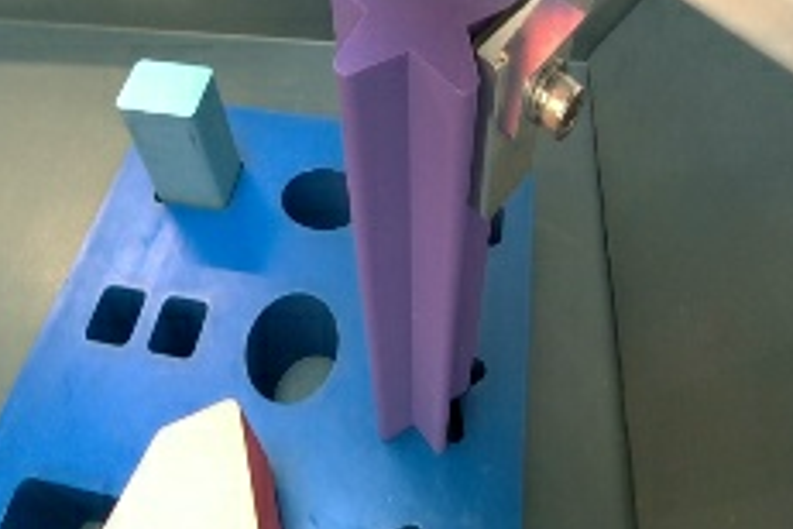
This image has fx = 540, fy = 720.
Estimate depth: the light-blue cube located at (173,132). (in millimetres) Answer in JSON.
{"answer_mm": 252}
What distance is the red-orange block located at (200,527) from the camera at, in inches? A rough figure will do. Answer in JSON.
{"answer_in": 6}
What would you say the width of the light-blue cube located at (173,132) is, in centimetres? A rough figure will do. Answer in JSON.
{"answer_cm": 4}
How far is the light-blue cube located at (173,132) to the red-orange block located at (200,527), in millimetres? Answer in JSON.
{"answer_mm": 146}
